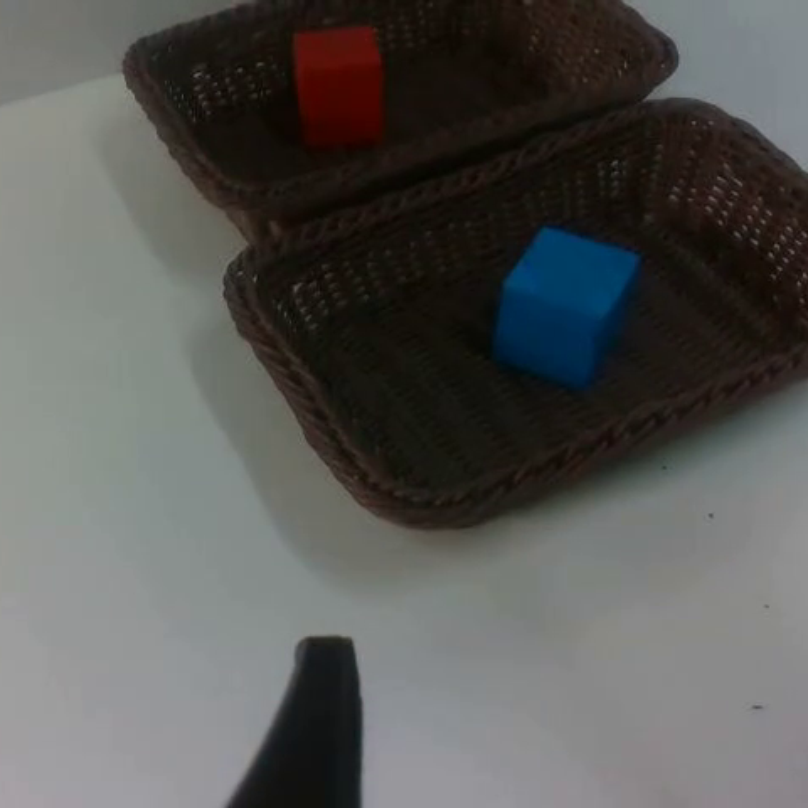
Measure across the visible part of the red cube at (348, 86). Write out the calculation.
True size ≈ 5.0 cm
Edge pixels: (296, 91), (382, 84)
Size in pixels = sqrt((382 - 296)^2 + (91 - 84)^2) = 86 px
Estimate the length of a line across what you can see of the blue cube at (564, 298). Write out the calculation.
True size ≈ 6.8 cm
Edge pixels: (539, 374), (584, 239)
Size in pixels = sqrt((584 - 539)^2 + (374 - 239)^2) = 142 px
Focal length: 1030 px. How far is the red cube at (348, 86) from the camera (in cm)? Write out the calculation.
Depth = focal length * true size / size in pixels = 1030 * 5.0 / 86 = 59.9 cm
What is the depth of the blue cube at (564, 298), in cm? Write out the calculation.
Depth = focal length * true size / size in pixels = 1030 * 6.8 / 142 = 49.3 cm
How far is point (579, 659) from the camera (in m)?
0.428
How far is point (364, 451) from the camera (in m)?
0.428
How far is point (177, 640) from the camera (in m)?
0.446
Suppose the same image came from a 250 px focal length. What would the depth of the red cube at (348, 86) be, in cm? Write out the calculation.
Depth = focal length * true size / size in pixels = 250 * 5.0 / 86 = 14.5 cm
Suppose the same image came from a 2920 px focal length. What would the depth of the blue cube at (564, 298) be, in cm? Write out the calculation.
Depth = focal length * true size / size in pixels = 2920 * 6.8 / 142 = 139.8 cm
